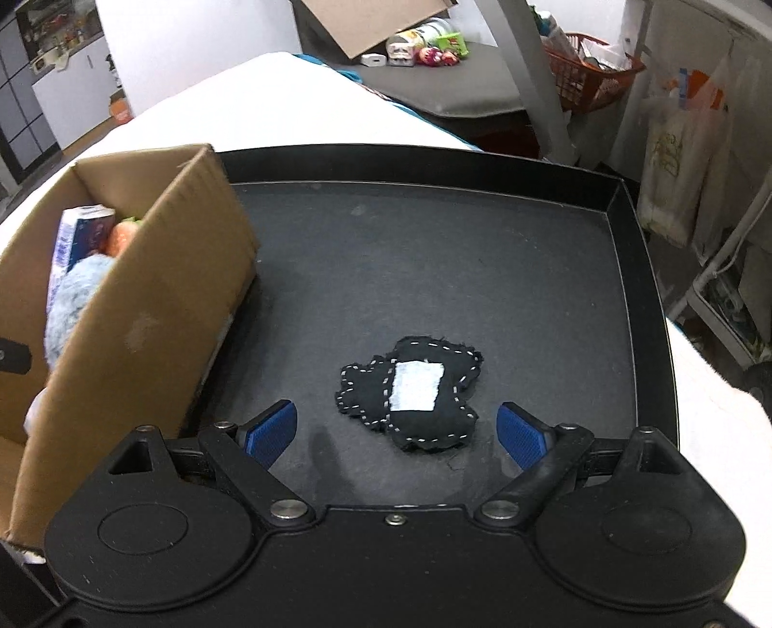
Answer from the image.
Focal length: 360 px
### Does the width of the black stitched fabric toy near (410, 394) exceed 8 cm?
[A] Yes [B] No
B

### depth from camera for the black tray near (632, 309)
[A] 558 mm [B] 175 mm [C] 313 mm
B

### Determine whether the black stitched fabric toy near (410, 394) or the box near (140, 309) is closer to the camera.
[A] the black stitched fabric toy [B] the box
B

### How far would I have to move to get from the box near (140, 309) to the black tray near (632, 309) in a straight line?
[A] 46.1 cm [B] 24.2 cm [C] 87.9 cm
B

